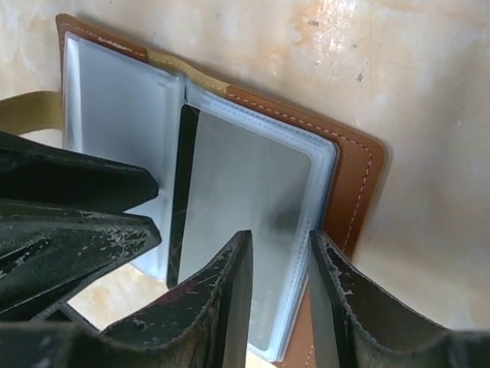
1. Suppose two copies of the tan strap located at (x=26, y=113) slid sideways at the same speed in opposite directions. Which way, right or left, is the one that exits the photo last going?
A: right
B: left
A
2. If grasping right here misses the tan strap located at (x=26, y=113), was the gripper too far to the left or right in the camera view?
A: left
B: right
B
